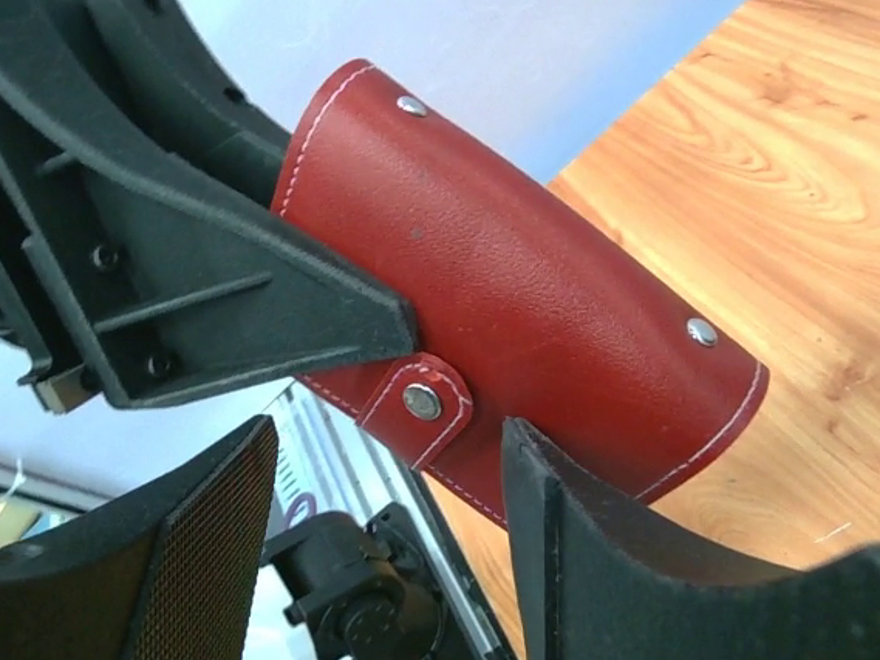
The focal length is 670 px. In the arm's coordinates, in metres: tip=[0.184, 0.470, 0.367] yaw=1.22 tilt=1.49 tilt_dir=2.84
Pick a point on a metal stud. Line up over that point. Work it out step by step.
Metal stud: at (419, 396)
Where the gripper would land: (417, 455)
Gap right in the image: about 0.008 m
Gap up in the image: about 0.007 m
Image right, in the arm's axes = (cos(yaw), sin(yaw)) = (cos(1.22), sin(1.22)) = (0.344, 0.939)
Image up, in the arm's axes = (-sin(yaw), cos(yaw)) = (-0.939, 0.344)
Move = gap right * image right + gap up * image up = 0.008 * (0.344, 0.939) + 0.007 * (-0.939, 0.344) = (-0.004, 0.010) m
Target = tip + move = (0.184, 0.470) + (-0.004, 0.010) = (0.180, 0.480) m
Length of the move = sqrt((-0.004)^2 + 0.010^2) = 0.011 m
Already lined up (within 0.02 m)? 0.011 < 0.02, so yes
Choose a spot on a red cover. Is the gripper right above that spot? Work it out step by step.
Red cover: at (560, 347)
Where the gripper would land: (417, 455)
Gap right in the image: about 0.044 m
Gap up in the image: about 0.004 m
Image right, in the arm's axes = (cos(yaw), sin(yaw)) = (cos(1.22), sin(1.22)) = (0.344, 0.939)
Image up, in the arm's axes = (-sin(yaw), cos(yaw)) = (-0.939, 0.344)
Move = gap right * image right + gap up * image up = 0.044 * (0.344, 0.939) + 0.004 * (-0.939, 0.344) = (0.011, 0.043) m
Target = tip + move = (0.184, 0.470) + (0.011, 0.043) = (0.195, 0.513) m
Length of the move = sqrt(0.011^2 + 0.043^2) = 0.044 m
Lined up (within 0.02 m)? 0.044 >= 0.02, so no
